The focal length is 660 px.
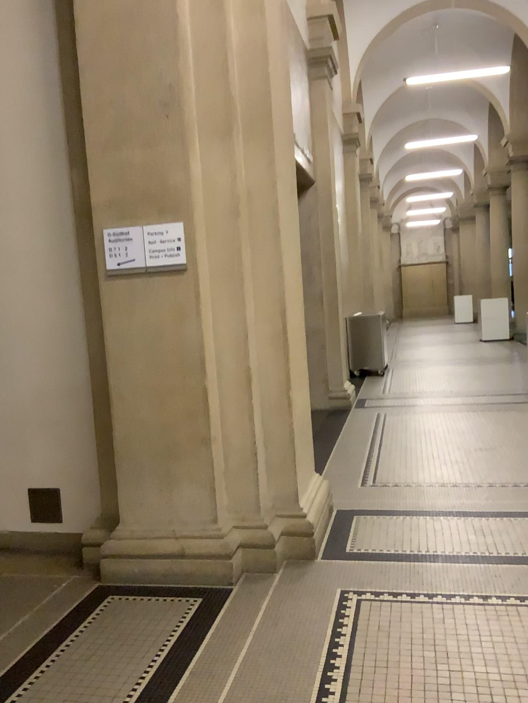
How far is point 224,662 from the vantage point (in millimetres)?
2550

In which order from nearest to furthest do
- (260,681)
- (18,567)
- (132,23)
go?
(260,681) → (132,23) → (18,567)

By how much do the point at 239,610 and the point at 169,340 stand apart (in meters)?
1.33

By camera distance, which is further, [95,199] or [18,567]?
[18,567]

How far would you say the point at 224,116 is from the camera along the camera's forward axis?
3.33 meters

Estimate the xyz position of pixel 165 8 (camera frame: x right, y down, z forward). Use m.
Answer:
(-0.47, -1.64, 3.15)

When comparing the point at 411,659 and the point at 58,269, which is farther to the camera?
the point at 58,269

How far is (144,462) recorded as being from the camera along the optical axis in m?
3.40

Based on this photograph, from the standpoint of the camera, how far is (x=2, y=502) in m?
3.96

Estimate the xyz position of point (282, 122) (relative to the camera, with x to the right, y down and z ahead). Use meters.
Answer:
(0.10, -1.21, 3.49)

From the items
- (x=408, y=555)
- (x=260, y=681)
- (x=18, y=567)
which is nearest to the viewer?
(x=260, y=681)

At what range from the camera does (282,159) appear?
3.49 meters

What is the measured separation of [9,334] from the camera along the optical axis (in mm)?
3826

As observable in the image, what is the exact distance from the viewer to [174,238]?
326 centimetres

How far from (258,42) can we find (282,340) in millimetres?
1565

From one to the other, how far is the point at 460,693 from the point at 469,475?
255 cm

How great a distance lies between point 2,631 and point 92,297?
1.73m

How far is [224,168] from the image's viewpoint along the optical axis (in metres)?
3.36

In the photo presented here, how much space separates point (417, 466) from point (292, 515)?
1686 mm

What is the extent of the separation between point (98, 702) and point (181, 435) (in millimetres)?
1327

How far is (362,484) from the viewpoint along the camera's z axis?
473 centimetres

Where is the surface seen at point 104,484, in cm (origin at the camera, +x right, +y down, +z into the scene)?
(-91, 76, 375)

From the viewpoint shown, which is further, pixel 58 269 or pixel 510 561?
pixel 58 269
